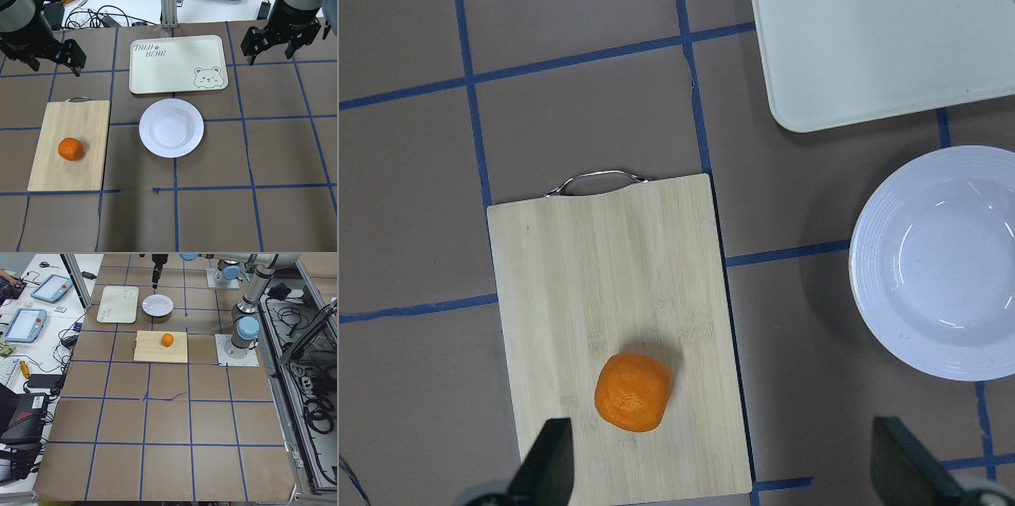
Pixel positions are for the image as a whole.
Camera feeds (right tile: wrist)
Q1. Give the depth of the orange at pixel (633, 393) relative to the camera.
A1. 44.5 centimeters

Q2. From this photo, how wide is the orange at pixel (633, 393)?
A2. 7.1 centimeters

